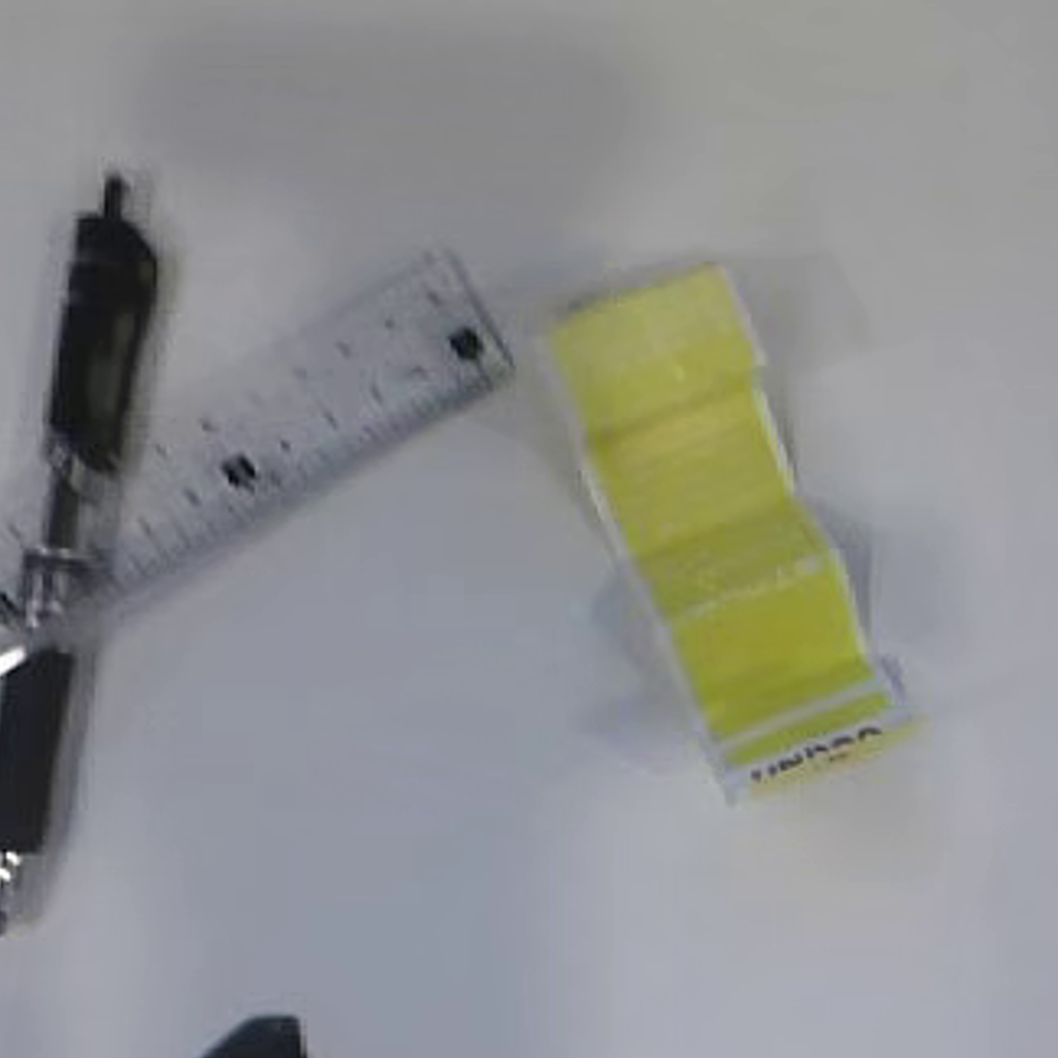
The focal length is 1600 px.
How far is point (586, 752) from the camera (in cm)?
31.1
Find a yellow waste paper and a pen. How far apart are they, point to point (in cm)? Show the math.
Yellow waste paper: at (720, 579), depth ~ 30.3 cm
Pen: at (53, 540), depth ~ 30.2 cm
Offset across the image ~ 12.5 cm
Depth offset = 30.3 - 30.2 = 0.1 cm
Distance = sqrt(offset across the image**2 + depth offset**2) = sqrt(12.5**2 + 0.1**2) = 12.5 cm
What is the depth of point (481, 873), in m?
0.309
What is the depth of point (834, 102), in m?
0.324
